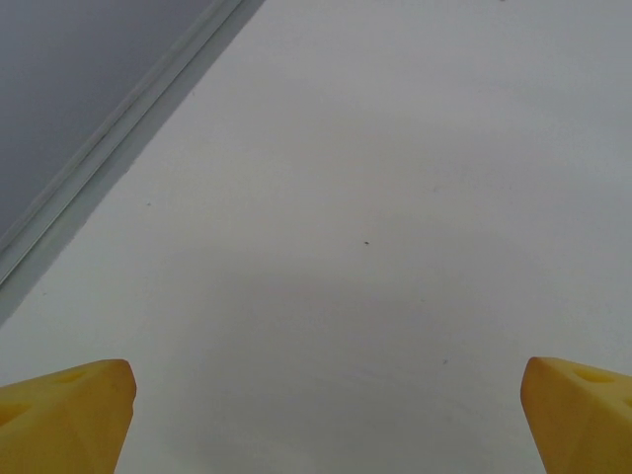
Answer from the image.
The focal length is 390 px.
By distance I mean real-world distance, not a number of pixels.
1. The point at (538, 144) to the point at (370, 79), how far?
Roughly 10.1 centimetres in a straight line.
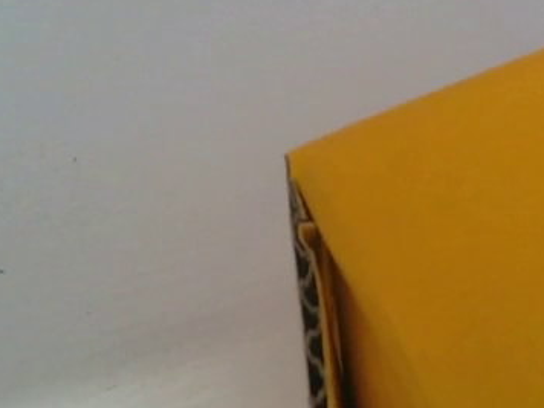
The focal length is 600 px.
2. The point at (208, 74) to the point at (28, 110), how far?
Roughly 5.2 centimetres in a straight line.
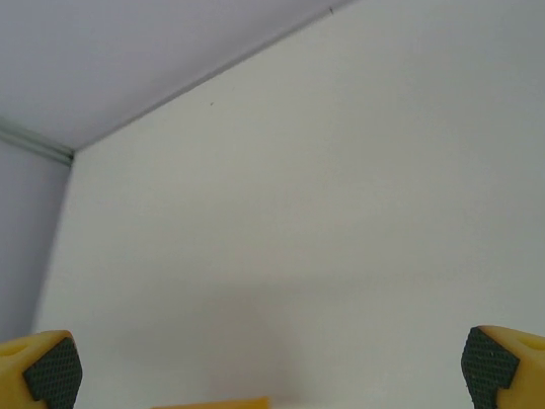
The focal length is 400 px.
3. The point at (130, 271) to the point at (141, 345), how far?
Roughly 11.7 centimetres in a straight line.
